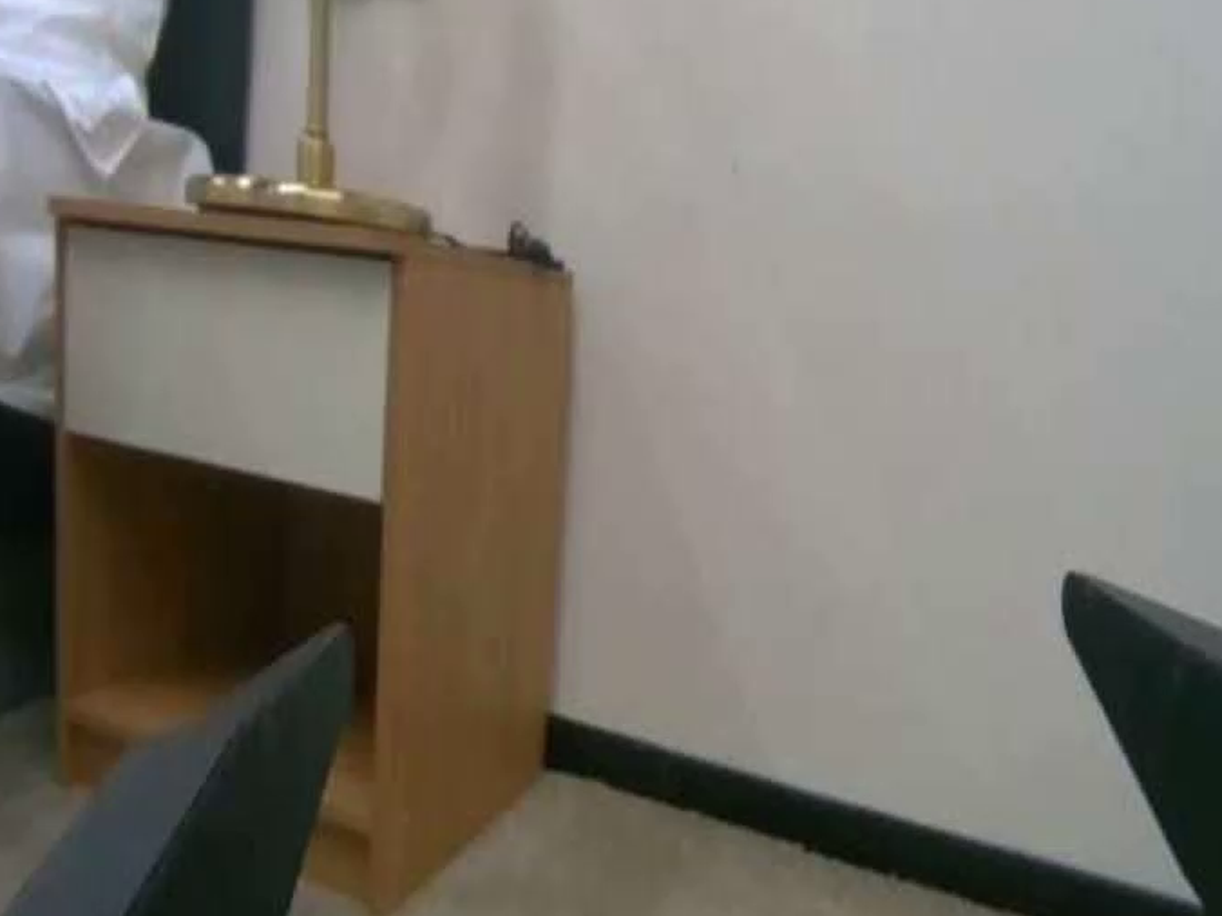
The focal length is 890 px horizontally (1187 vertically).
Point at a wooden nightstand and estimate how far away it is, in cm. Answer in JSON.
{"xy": [312, 415], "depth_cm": 73.4}
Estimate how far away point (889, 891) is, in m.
0.903
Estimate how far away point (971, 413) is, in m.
0.869
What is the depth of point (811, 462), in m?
0.929
